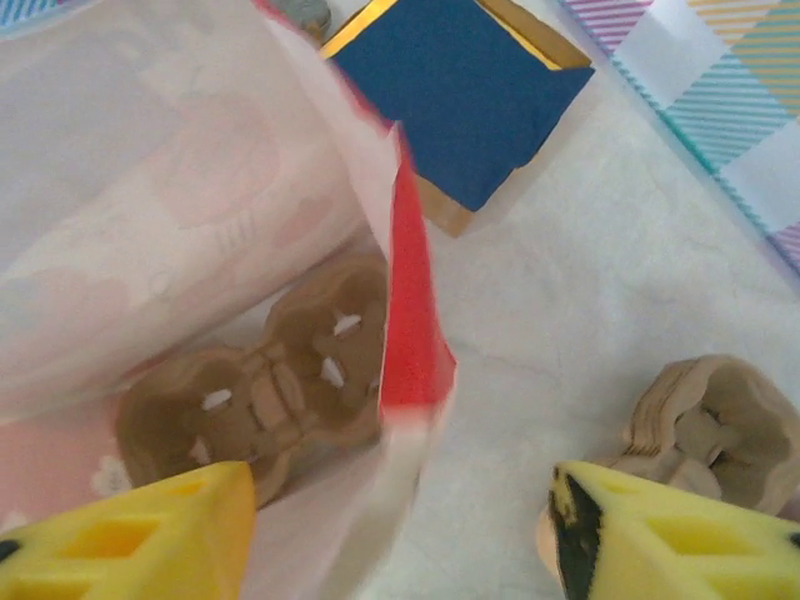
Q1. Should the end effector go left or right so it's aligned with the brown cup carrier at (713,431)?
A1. right

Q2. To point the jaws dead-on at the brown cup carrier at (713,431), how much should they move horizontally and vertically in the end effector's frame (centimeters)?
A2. 25.3 centimetres right / 19.4 centimetres down

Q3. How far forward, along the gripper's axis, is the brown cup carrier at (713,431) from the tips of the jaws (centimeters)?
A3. 23.8 centimetres

